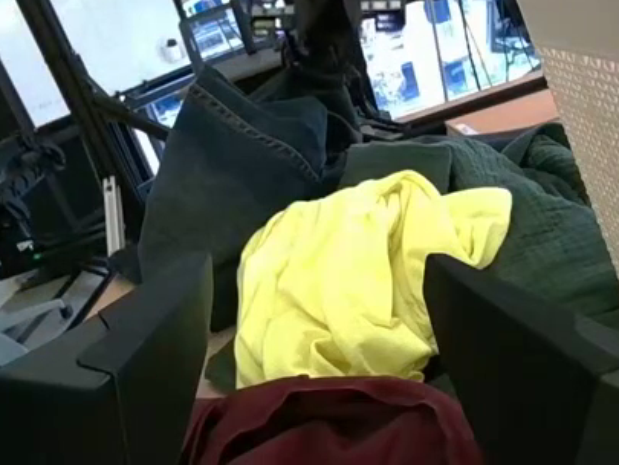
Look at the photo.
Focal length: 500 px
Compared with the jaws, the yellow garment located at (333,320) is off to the right.
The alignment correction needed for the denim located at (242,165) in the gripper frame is 4.9 centimetres left and 9.2 centimetres down.
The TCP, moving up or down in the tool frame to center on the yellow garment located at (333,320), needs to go 11.1 centimetres down.
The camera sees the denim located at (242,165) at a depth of 49.4 centimetres.
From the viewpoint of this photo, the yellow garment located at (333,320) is 28.2 centimetres away.
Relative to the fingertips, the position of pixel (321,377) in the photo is lower.
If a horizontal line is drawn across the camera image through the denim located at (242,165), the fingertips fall below it.
